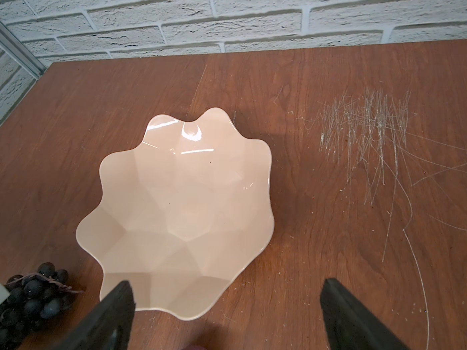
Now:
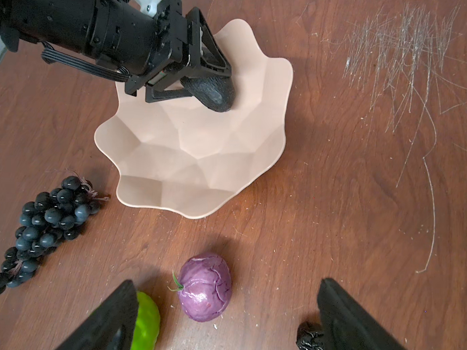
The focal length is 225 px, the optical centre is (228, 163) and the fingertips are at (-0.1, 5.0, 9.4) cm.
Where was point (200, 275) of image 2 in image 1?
out of view
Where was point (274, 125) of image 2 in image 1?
[259, 201]
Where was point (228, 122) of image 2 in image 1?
[214, 200]
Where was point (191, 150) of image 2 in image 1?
[179, 233]
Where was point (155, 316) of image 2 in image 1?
out of view
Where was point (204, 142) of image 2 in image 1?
[192, 223]
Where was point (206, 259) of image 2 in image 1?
out of view
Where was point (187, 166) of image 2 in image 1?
[176, 251]
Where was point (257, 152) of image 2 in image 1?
[246, 230]
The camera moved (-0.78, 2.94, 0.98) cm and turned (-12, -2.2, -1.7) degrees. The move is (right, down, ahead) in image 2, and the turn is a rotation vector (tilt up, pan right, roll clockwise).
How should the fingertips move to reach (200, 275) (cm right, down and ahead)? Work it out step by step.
In image 1: out of view, so can't triangulate
Depth ≈ 22.4 cm
Right of the camera ≈ -2.8 cm
Down from the camera ≈ 10.5 cm
From the fingertips = (right, down, depth) - fingertips = (-2.8, 10.5, 22.4) - (-0.1, 5.0, 9.4) = (-2.7, 5.5, 13.0) cm
Between the fingers? no
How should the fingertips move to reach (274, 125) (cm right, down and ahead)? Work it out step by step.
In image 1: (259, 201)
Lens distortion: small, but non-square pixels can throw off triangulation
Depth ≈ 25.9 cm
Right of the camera ≈ 5.3 cm
Down from the camera ≈ -4.1 cm
From the fingertips = (right, down, depth) - fingertips = (5.3, -4.1, 25.9) - (-0.1, 5.0, 9.4) = (5.4, -9.1, 16.5) cm
Between the fingers? no
